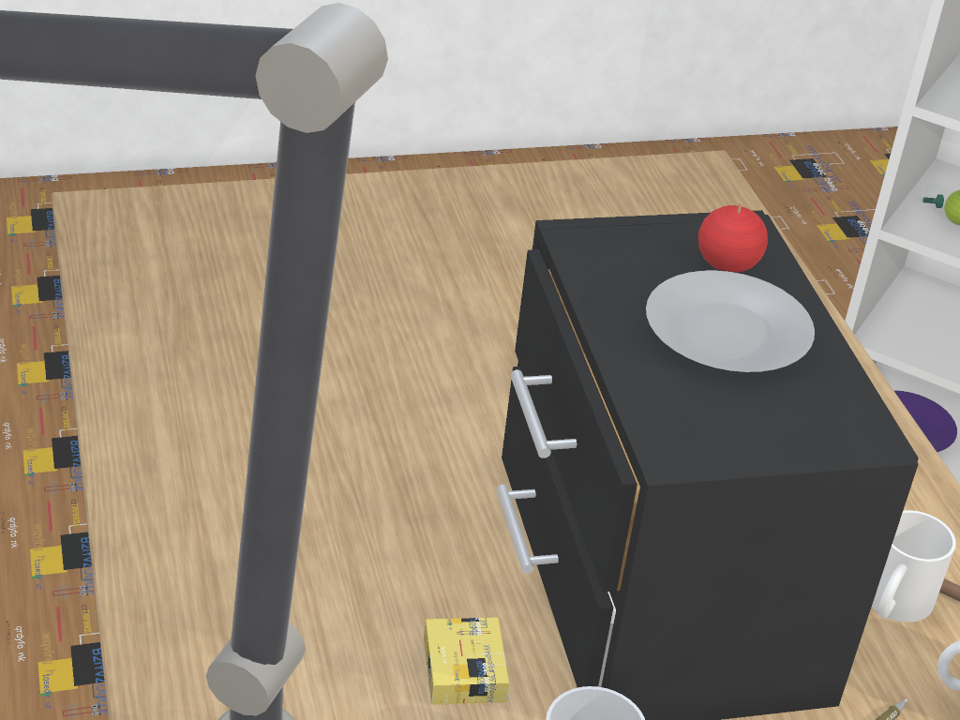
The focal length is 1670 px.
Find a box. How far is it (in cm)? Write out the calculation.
Location: (465, 661)
Edges: (426, 661), (504, 659)
Apparent size = sqrt((504 - 426)**2 + (661 - 659)**2) = 78 px
Real size ~ 7.0 cm
Distance from the camera = focal length * real size / apparent size = 1670 * 7.0 / 78 = 149.9 cm
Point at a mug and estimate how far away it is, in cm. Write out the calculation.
Location: (913, 576)
Edges: (898, 621), (933, 517)
Apparent size = sqrt((933 - 898)**2 + (621 - 517)**2) = 110 px
Real size ~ 10.6 cm
Distance from the camera = focal length * real size / apparent size = 1670 * 10.6 / 110 = 160.9 cm
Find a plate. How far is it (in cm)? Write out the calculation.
Location: (730, 321)
Edges: (647, 304), (814, 337)
Apparent size = sqrt((814 - 647)**2 + (337 - 304)**2) = 170 px
Real size ~ 14.5 cm
Distance from the camera = focal length * real size / apparent size = 1670 * 14.5 / 170 = 142.4 cm
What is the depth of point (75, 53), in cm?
101.6
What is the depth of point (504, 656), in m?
1.495
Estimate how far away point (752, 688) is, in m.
1.475
